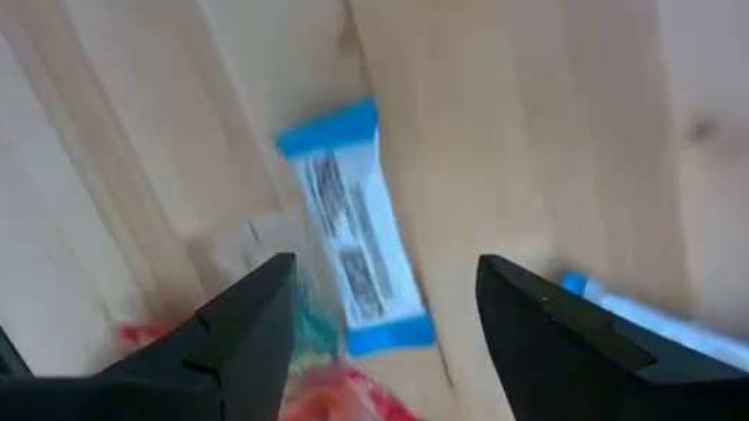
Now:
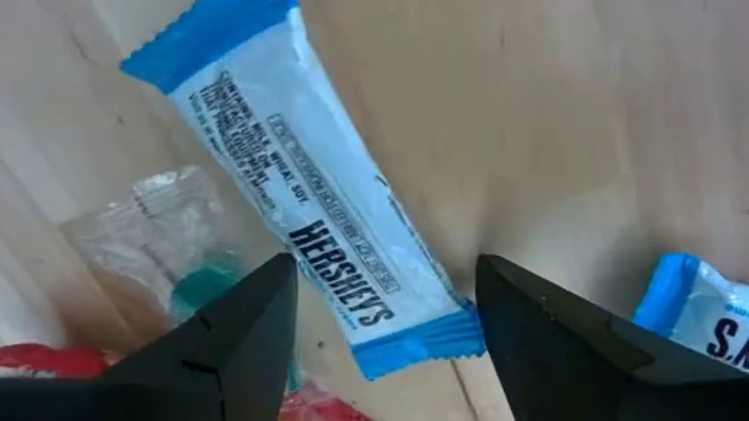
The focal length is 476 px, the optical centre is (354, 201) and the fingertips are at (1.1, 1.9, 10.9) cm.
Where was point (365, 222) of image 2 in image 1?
[383, 253]
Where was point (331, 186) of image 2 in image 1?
[371, 229]
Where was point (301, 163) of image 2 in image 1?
[359, 214]
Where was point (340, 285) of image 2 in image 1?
[360, 290]
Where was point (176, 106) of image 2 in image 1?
[294, 168]
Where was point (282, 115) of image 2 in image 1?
[359, 185]
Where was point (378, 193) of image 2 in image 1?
[394, 237]
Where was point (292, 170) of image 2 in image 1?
[359, 216]
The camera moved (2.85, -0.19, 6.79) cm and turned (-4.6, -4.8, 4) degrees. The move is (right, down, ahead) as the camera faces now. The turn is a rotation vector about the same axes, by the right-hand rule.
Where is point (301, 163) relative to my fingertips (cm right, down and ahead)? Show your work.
Same point in image 1: (359, 214)
Lens distortion: small
Corrected for the turn = (359, 214) rotated by (4.6, 4.8, -4) degrees = (399, 174)
Shift in x = 399 - 301 = 98 px
Pixels from centre = 399 - 354 = 45 px
Depth = (focal length * move right - pixels from centre * move ahead) / shift = (476 * 2.85 - 45 * 6.79) / 98 = (1356.6 - 305.55) / 98 = 1051.05 / 98 = 10.7 cm
Right of the camera = (x - centre x) * depth / focal length = (301 - 354) * 10.7 / 476 = -1.2 cm
Down from the camera = (y - centre y) * depth / focal length = (163 - 201) * 10.7 / 476 = -0.9 cm
From the fingertips = (right, down, depth) - fingertips = (-1.2, -0.9, 10.7) - (1.1, 1.9, 10.9) = (-2.3, -2.8, -0.2) cm
If I closed now, would that point be between the fingertips? no
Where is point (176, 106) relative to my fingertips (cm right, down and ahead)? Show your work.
Same point in image 1: (294, 168)
Lens distortion: small
Corrected for the turn = (294, 168) rotated by (4.6, 4.8, -4) degrees = (330, 133)
Shift in x = 330 - 176 = 154 px
Pixels from centre = 330 - 354 = -24 px
Depth = (focal length * move right - pixels from centre * move ahead) / shift = (476 * 2.85 - (-24) * 6.79) / 154 = (1356.6 - (-162.96)) / 154 = 1519.56 / 154 = 9.9 cm
Right of the camera = (x - centre x) * depth / focal length = (176 - 354) * 9.9 / 476 = -3.7 cm
Down from the camera = (y - centre y) * depth / focal length = (106 - 201) * 9.9 / 476 = -2.0 cm
From the fingertips = (right, down, depth) - fingertips = (-3.7, -2.0, 9.9) - (1.1, 1.9, 10.9) = (-4.8, -3.9, -1.0) cm
If I closed now, would that point be between the fingertips? no
